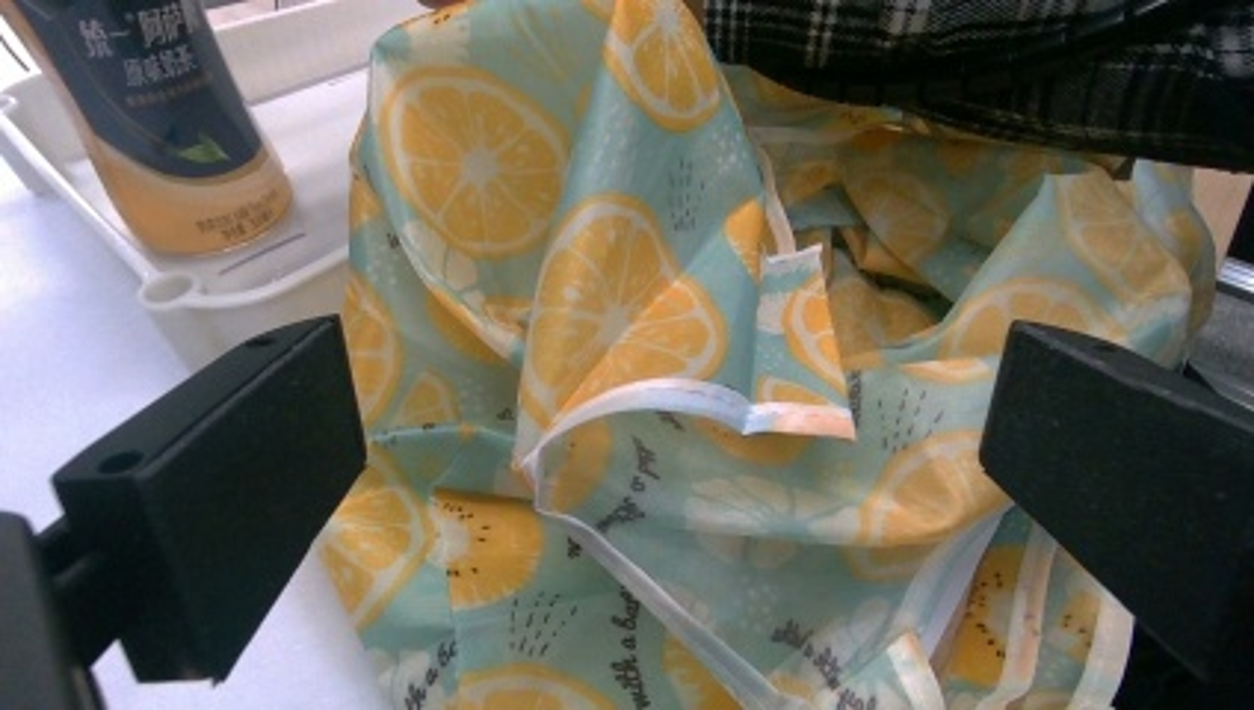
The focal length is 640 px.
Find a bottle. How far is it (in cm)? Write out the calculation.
Position in the image: (161, 134)
Opposite edges: (83, 147), (225, 62)
Size in the image = sqrt((225 - 83)**2 + (147 - 62)**2) = 165 px
Physical size ~ 5.5 cm
Distance = focal length * physical size / size in the image = 640 * 5.5 / 165 = 21.3 cm
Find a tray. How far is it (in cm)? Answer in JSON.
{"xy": [238, 273], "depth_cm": 24.4}
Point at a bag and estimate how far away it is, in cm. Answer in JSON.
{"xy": [592, 297], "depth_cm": 13.0}
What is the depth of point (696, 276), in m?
0.144
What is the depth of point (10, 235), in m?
0.260
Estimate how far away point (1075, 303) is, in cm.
16.5
